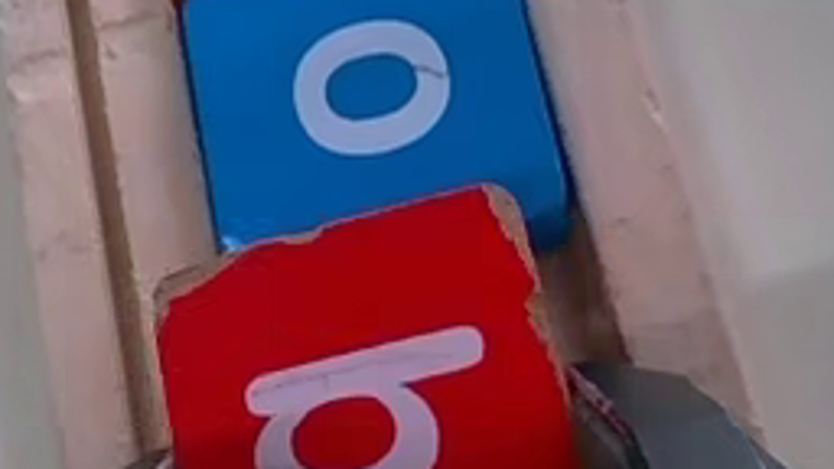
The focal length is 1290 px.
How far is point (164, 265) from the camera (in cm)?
11.6
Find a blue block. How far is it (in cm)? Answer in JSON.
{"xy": [363, 73], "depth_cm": 11.4}
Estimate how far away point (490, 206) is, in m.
0.10
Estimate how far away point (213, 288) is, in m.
0.10
